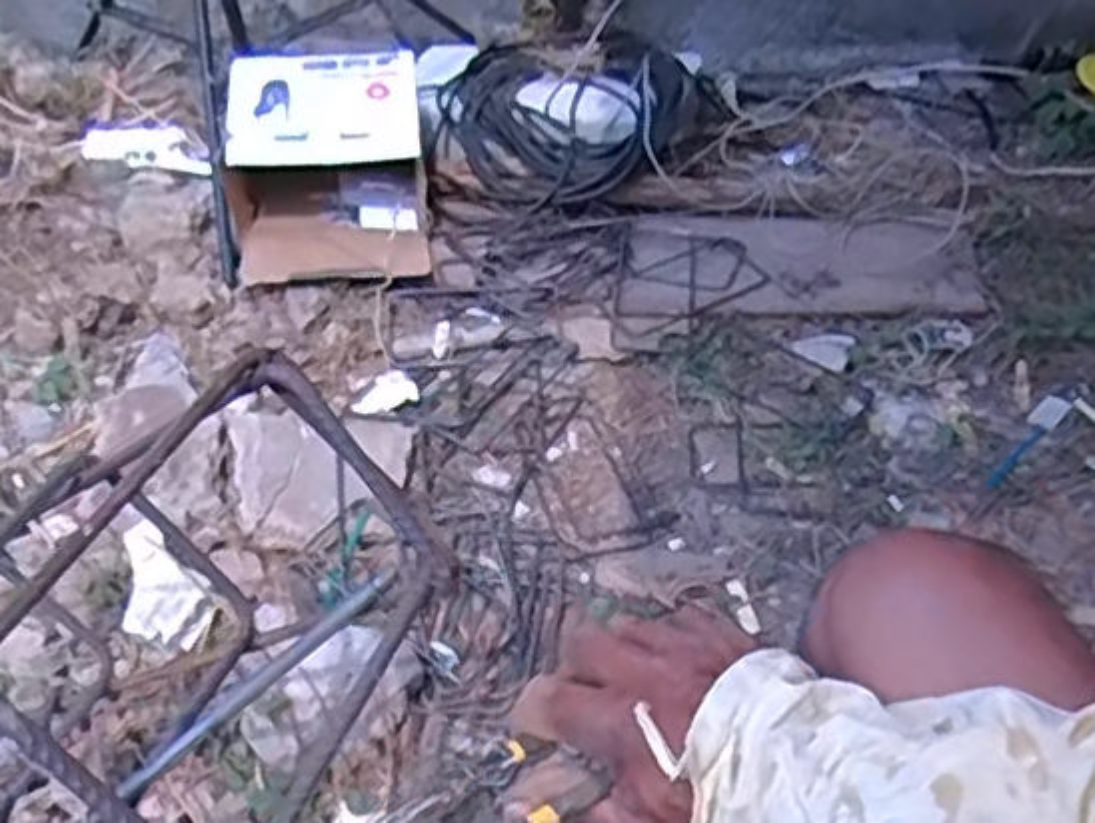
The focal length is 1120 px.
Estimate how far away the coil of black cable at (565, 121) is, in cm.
144.8
